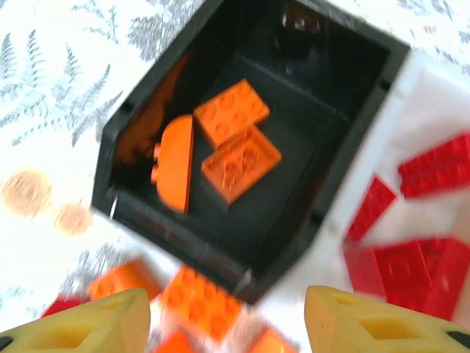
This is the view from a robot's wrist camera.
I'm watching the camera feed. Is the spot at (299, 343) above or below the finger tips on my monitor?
Below
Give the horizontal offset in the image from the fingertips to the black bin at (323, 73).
73 mm right
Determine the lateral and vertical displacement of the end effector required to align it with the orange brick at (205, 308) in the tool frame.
13 mm left, then 79 mm down
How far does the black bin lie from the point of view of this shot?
222 mm
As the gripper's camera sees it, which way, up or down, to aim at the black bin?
Up
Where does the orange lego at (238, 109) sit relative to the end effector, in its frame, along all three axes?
10 mm right, then 29 mm up, then 154 mm forward
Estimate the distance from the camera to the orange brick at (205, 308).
191 mm
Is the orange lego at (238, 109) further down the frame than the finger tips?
No
